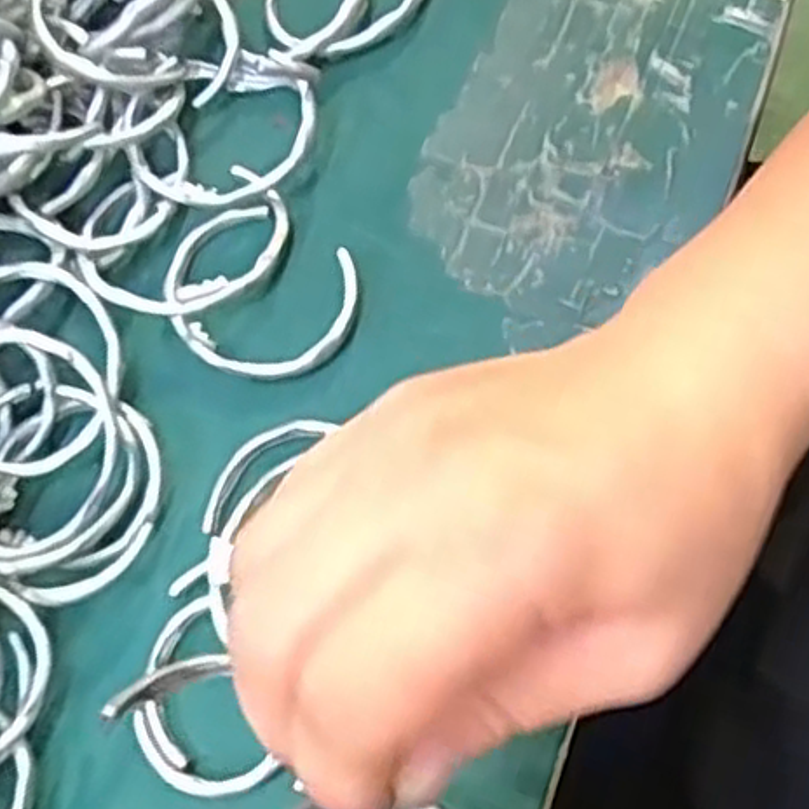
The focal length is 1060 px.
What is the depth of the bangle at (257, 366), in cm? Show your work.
Edges: (164, 291), (360, 291)
True span ≈ 6.4 cm
Span in the image = 360 − 164 = 196 px
Depth = focal length × true span / span in the image = 1060 × 6.4 / 196 = 34.6 cm
